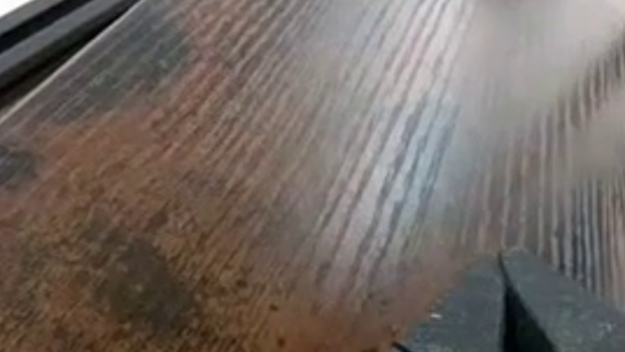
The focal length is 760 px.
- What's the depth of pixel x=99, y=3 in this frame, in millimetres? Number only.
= 327
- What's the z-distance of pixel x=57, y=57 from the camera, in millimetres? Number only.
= 309
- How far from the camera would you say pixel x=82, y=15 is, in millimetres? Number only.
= 319
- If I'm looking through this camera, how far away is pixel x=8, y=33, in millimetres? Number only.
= 295
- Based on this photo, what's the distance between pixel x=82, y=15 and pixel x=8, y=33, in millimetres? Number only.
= 33
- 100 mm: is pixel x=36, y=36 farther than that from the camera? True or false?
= true
